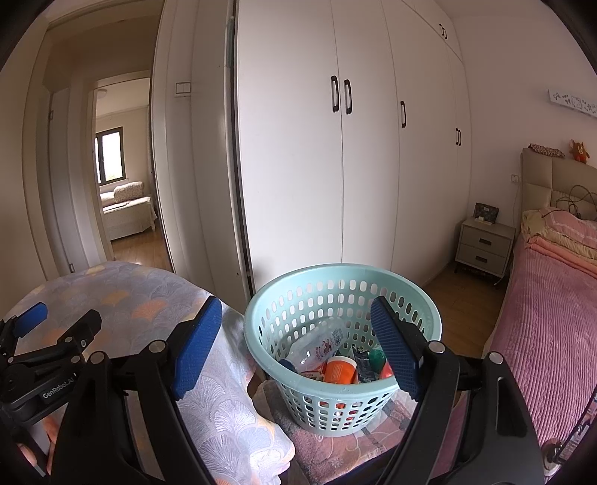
The estimated depth of the basket at (298, 298) from the camera is 39.3cm.
Of pixel (356, 319) and the counter at (123, 298), the more distant from the viewpoint is pixel (356, 319).
The camera is separated from the trash at (338, 366) by 32.2cm.
Looking through the camera, pixel (165, 232) is about 94.9cm away.
Measured from the camera, pixel (429, 107) is 95.0cm away.
The 3D distance between the trash at (338, 366) and the counter at (123, 298) comes to 36.2cm.
The scene depth at pixel (303, 190) is 63.4cm.
Comparing pixel (474, 284) and pixel (448, 310), the more distant object is pixel (474, 284).
